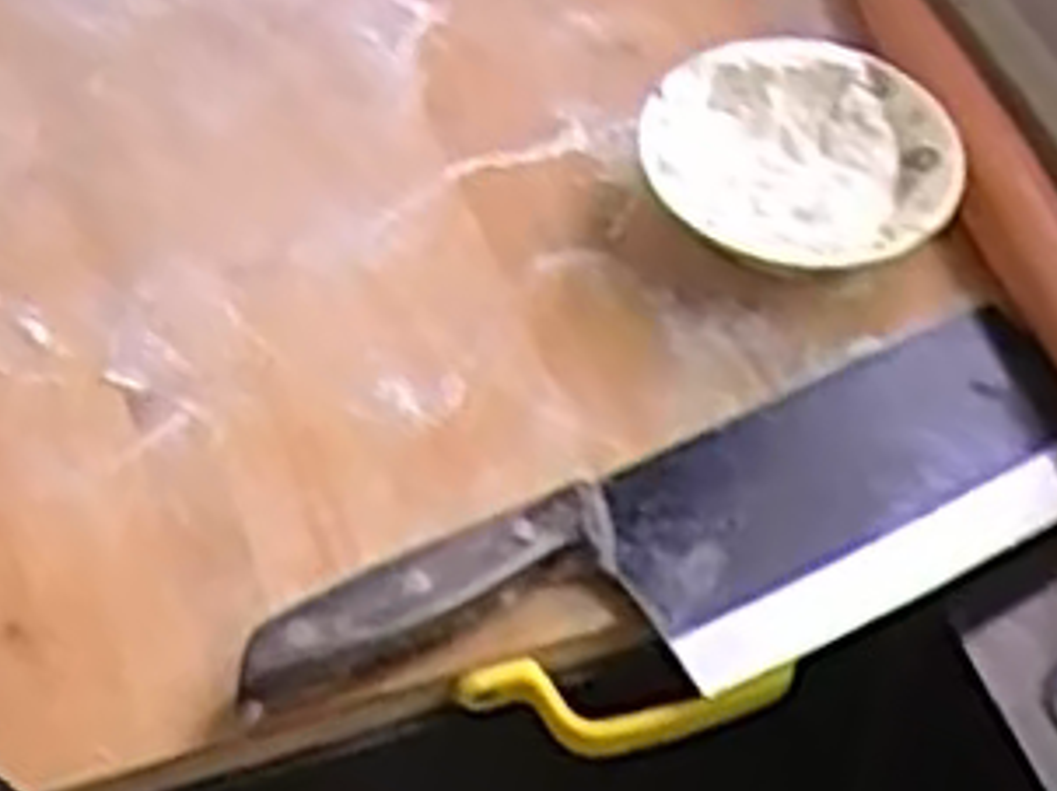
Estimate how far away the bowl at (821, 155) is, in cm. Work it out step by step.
Edges: (635, 150), (964, 150)
Actual size ≈ 11.7 cm
Size in pixels = 964 − 635 = 329 px
Focal length ≈ 2020 px
Depth = focal length × actual size / size in pixels = 2020 × 11.7 / 329 = 71.8 cm
